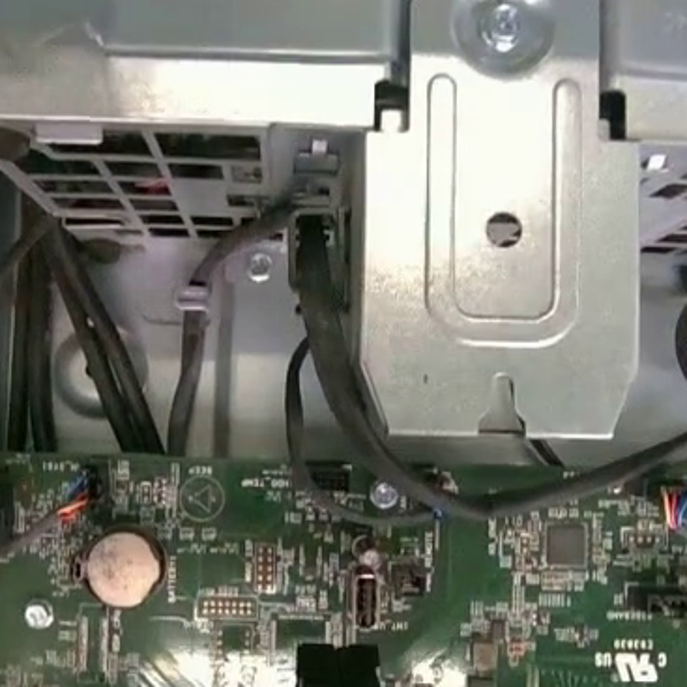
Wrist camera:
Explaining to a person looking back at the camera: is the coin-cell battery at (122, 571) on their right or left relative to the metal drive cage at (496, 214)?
right

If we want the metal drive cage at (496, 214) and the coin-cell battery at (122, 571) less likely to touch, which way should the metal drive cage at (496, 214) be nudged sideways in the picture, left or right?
right

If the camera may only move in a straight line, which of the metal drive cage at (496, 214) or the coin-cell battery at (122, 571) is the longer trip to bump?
the coin-cell battery

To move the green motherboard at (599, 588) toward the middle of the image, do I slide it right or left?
left

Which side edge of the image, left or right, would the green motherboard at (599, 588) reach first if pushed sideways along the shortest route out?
right

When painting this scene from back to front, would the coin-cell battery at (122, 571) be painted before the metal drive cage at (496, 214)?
yes

